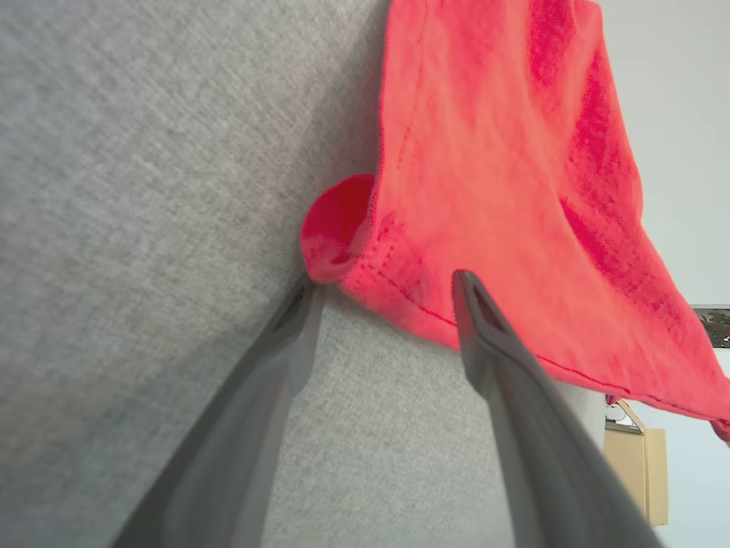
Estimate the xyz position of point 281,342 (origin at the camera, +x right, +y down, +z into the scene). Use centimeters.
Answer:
(-1.8, 1.5, 8.1)

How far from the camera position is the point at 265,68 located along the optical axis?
0.276 ft

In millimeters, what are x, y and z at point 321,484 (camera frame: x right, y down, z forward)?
(-14, 66, 118)

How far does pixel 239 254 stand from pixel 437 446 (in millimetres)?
125

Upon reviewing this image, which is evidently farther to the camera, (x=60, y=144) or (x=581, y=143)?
(x=581, y=143)

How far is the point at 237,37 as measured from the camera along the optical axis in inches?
3.11

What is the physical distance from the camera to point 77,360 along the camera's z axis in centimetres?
6.8

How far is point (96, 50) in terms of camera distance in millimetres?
62

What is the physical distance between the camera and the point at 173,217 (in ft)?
0.245

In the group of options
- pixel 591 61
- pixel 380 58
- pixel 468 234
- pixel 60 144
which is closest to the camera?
pixel 60 144

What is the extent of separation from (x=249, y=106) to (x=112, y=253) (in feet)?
0.139

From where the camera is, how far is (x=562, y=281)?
183mm

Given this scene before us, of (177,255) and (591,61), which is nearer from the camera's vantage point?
(177,255)

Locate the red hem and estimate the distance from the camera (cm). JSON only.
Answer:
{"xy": [493, 152], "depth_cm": 14.6}

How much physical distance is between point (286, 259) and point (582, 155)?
18.6 centimetres

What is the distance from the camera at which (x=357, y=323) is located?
11.6 centimetres

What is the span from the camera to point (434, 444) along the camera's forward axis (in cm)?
15.9
